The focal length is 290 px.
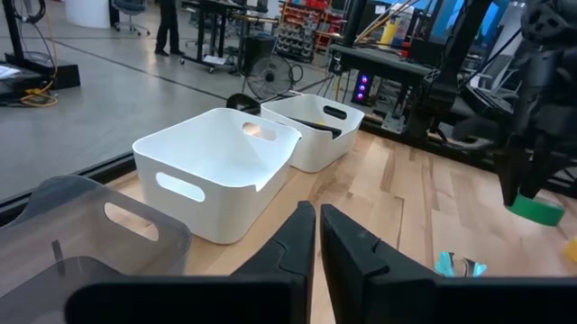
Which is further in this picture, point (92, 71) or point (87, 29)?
point (87, 29)

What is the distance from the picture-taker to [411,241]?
1.293 ft

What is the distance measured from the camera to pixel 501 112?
1.231ft

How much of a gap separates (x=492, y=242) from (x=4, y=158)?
2.067 m

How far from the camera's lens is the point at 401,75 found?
3.413 ft

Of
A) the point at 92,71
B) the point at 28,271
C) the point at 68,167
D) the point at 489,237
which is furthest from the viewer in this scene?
the point at 92,71

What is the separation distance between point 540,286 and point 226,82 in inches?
134.03

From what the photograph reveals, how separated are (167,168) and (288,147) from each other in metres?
0.191

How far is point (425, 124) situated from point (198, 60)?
328.0cm

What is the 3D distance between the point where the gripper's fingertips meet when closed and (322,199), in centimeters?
33.3

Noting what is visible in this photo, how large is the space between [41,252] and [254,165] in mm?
281

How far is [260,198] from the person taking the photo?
33.2 cm

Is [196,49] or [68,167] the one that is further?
[196,49]

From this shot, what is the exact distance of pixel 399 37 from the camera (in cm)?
138.4

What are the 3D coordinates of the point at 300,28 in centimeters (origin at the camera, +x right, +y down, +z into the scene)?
(11.7, -167.8, 356.6)

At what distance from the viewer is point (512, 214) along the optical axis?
0.517 meters

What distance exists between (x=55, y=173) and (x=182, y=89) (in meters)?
1.515

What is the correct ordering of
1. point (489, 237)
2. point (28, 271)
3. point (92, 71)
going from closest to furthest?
point (28, 271)
point (489, 237)
point (92, 71)

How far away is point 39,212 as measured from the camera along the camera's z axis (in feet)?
0.802

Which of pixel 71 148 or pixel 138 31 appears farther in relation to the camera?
pixel 138 31

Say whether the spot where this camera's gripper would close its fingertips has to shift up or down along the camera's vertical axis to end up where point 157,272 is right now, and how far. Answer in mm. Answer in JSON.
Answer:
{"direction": "down", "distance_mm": 77}

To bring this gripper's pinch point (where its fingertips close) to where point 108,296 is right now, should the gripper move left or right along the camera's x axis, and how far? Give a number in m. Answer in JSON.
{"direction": "left", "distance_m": 0.032}

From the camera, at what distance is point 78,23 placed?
3.785 m

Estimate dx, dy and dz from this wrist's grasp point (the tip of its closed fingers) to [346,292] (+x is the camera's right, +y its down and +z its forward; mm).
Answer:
(4, 13, -37)

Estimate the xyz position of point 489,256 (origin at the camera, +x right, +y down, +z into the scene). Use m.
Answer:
(0.274, 0.128, 0.400)

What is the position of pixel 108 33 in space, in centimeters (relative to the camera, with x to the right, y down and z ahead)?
(-250.0, -180.1, 395.5)

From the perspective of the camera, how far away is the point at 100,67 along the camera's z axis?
2832 millimetres
